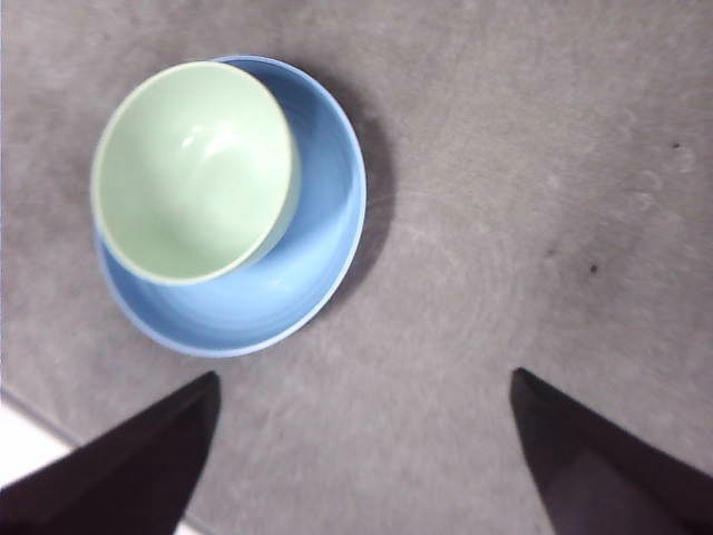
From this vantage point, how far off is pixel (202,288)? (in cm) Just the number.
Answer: 34.9
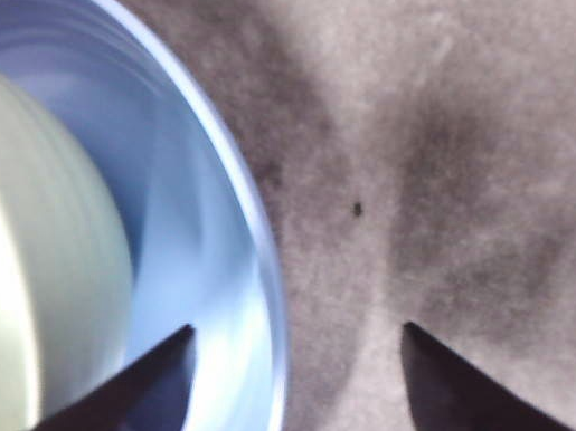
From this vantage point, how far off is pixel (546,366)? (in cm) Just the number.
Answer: 11.7
